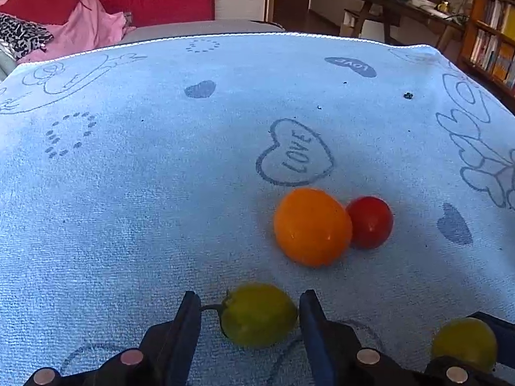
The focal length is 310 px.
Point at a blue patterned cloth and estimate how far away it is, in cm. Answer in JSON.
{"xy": [111, 182], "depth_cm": 18.3}
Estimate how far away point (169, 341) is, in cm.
8.5
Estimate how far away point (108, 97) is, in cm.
25.8
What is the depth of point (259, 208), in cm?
17.8
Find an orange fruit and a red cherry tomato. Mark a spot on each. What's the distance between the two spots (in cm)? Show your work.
Orange fruit: at (312, 224), depth ≈ 13.9 cm
Red cherry tomato: at (369, 213), depth ≈ 15.1 cm
Offset in the image plane ≈ 3.5 cm
Depth offset = 15.1 - 13.9 = 1.2 cm
Straight-line distance = √(offset in the image plane² + depth offset²) = √(3.5² + 1.2²) = 3.7 cm
